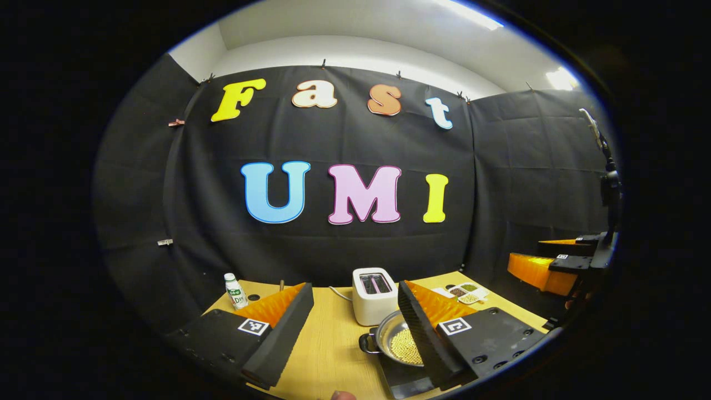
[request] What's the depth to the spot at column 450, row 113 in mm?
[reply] 894
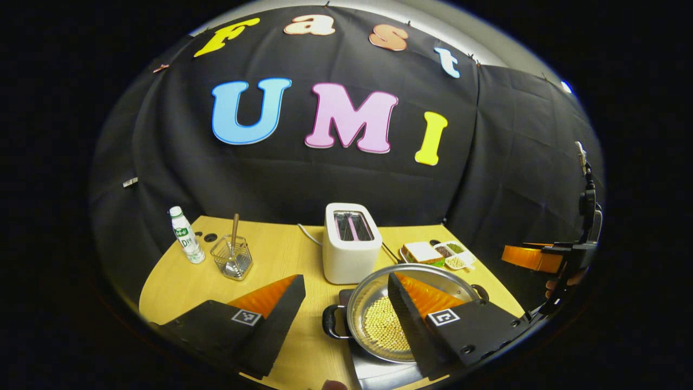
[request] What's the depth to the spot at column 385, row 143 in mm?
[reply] 701
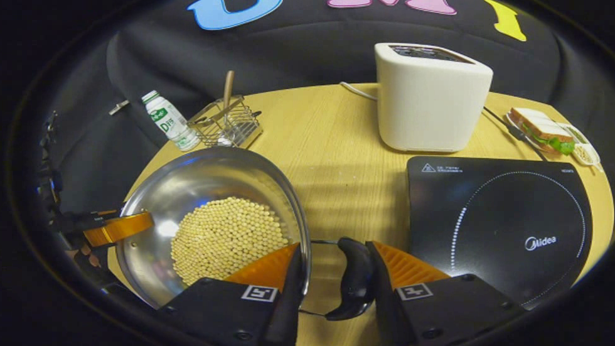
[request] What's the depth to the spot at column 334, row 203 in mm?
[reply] 216
